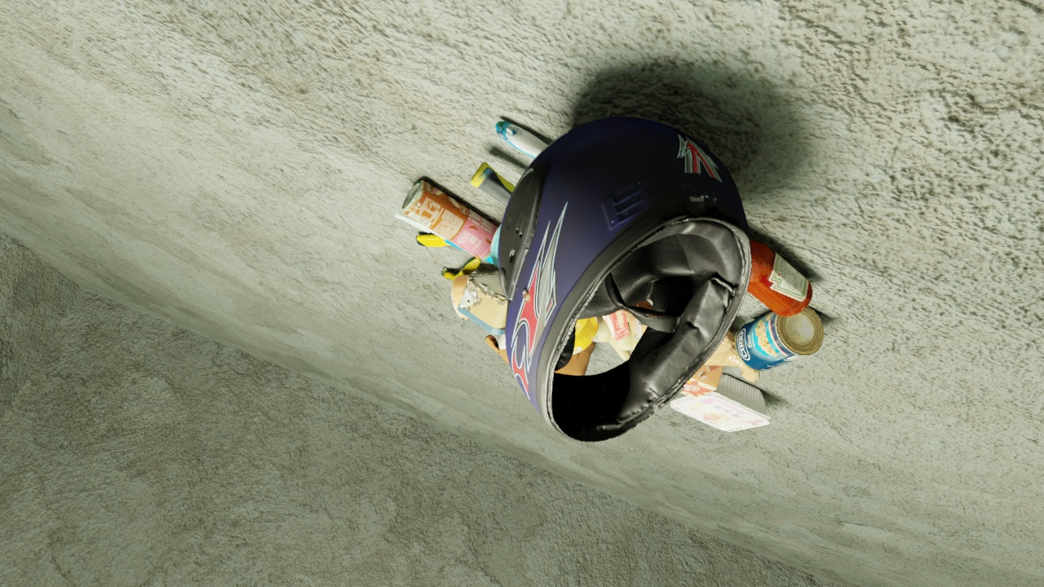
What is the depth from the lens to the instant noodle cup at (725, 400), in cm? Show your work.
Opposite edges: (670, 404), (769, 423)
Real span across the line of sight: about 19.1 cm
Span in pixels = sqrt((769 - 670)^2 + (423 - 404)^2) = 101 px
Focal length: about 750 px
Depth = focal length * real span / span in pixels = 750 * 19.1 / 101 = 141.8 cm
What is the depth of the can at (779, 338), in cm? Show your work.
Opposite edges: (737, 351), (822, 322)
Real span across the line of sight: about 12.7 cm
Span in pixels = sqrt((822 - 737)^2 + (351 - 322)^2) = 90 px
Depth = focal length * real span / span in pixels = 750 * 12.7 / 90 = 105.8 cm
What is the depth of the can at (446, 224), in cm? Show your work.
Opposite edges: (406, 196), (491, 243)
Real span across the line of sight: about 14.5 cm
Span in pixels = sqrt((491 - 406)^2 + (243 - 196)^2) = 97 px
Depth = focal length * real span / span in pixels = 750 * 14.5 / 97 = 112.1 cm
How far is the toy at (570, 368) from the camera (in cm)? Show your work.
Opposite edges: (485, 341), (594, 350)
Real span across the line of sight: about 20.8 cm
Span in pixels = sqrt((594 - 485)^2 + (350 - 341)^2) = 109 px
Depth = focal length * real span / span in pixels = 750 * 20.8 / 109 = 143.1 cm
